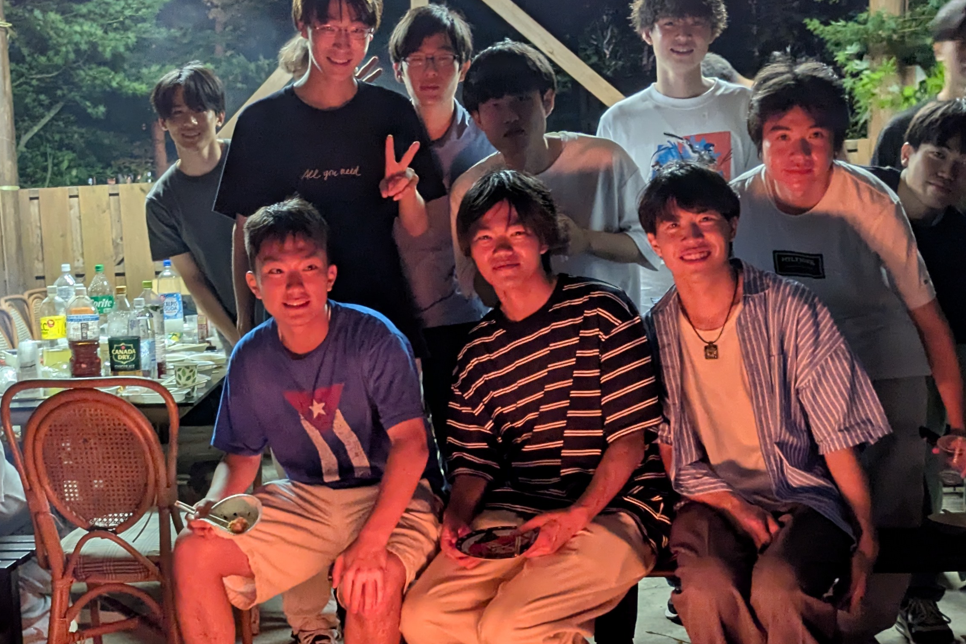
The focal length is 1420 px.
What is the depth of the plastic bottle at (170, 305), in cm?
535.0
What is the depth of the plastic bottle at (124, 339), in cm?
450.0
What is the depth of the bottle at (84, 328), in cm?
460.0
